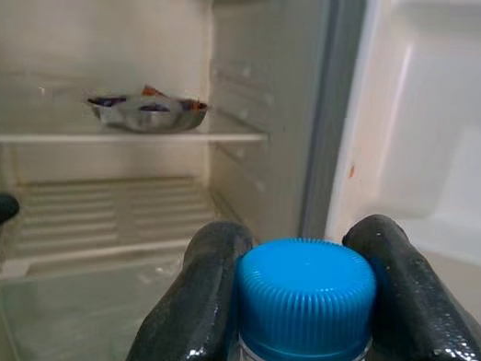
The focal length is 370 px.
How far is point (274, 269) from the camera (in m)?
0.074
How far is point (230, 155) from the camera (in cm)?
62.6
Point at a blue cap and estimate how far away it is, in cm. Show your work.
Pixel: (306, 289)
Edge pixels: (240, 304), (372, 304)
Span in the image = 372 − 240 = 132 px
Physical span ≈ 2.5 cm
Depth = focal length × physical span / span in the image = 370 × 2.5 / 132 = 7.0 cm
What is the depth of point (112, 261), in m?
0.499
